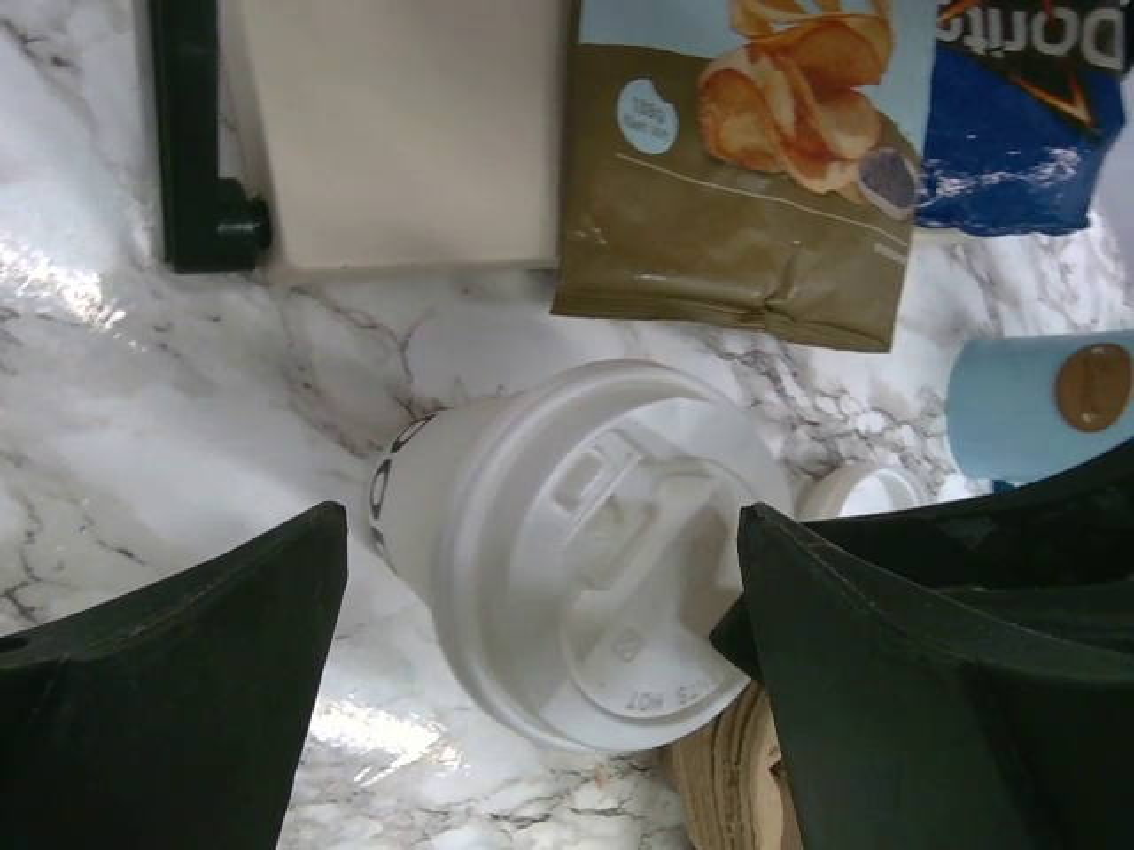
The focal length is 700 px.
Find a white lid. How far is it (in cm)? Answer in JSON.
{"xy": [589, 571], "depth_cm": 13.3}
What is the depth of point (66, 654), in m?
0.07
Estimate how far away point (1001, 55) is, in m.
0.36
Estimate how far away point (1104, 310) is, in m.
0.68
